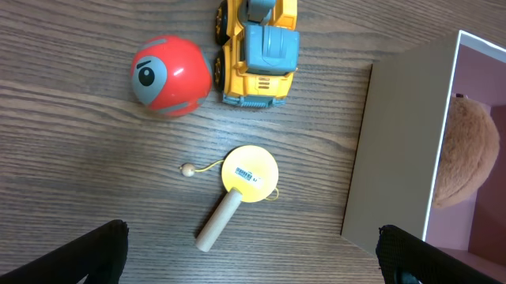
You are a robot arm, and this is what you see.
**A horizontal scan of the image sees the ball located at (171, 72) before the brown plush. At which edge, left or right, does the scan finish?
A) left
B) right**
B) right

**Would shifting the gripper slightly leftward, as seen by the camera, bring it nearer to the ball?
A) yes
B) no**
A) yes

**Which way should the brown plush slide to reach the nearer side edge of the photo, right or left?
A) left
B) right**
B) right

